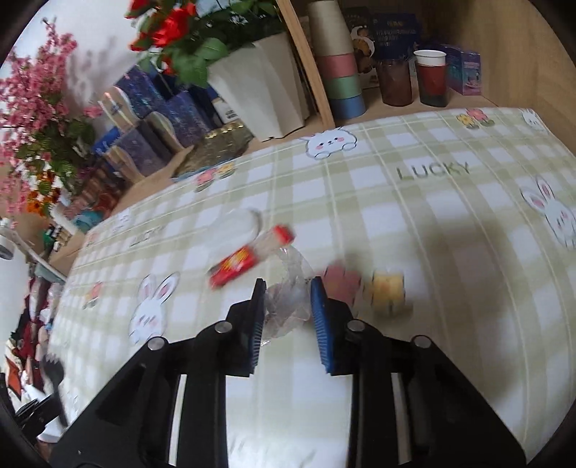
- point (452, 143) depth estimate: 20.7 cm
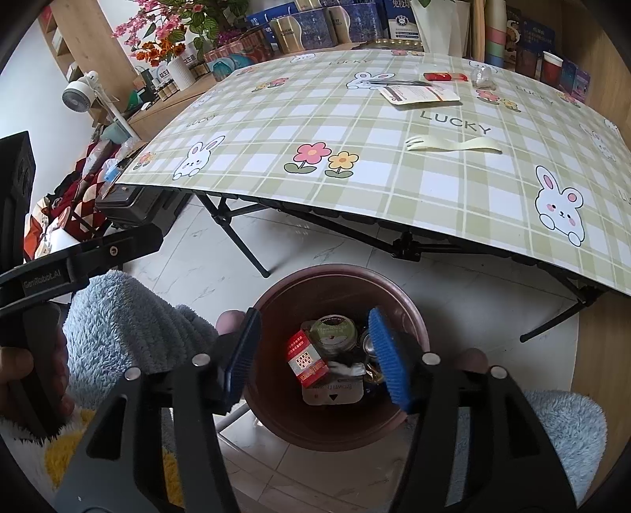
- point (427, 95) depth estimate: 25.2 cm
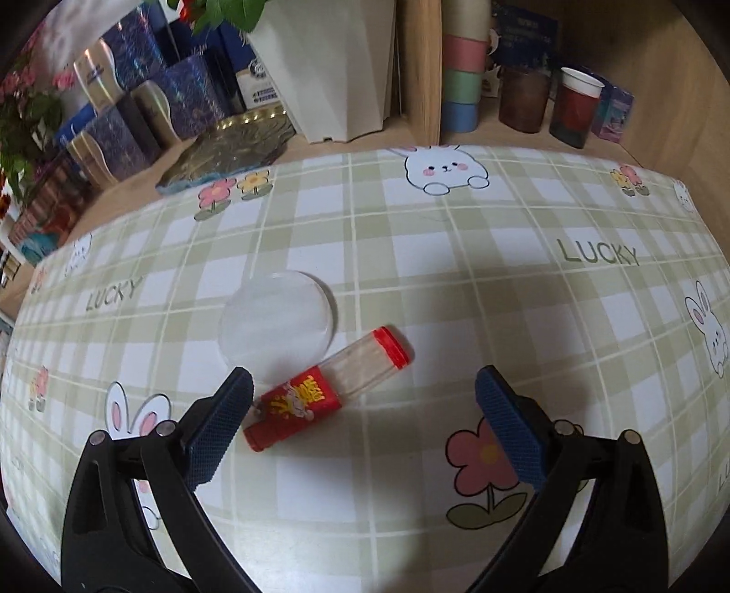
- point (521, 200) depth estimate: 18.4 cm
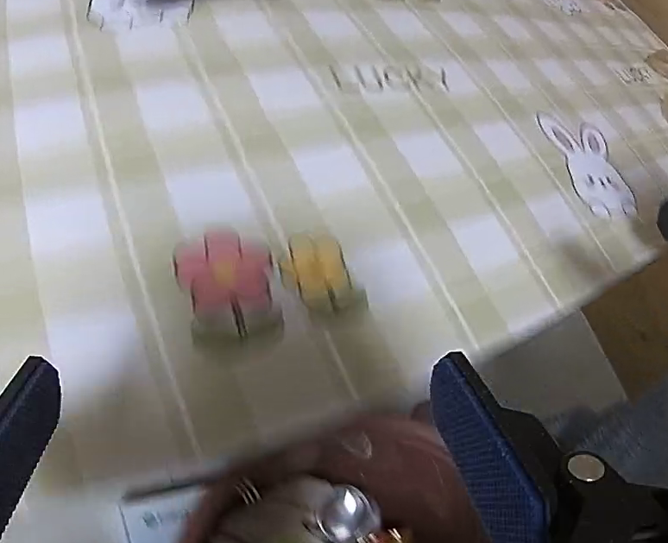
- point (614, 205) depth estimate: 33.9 cm
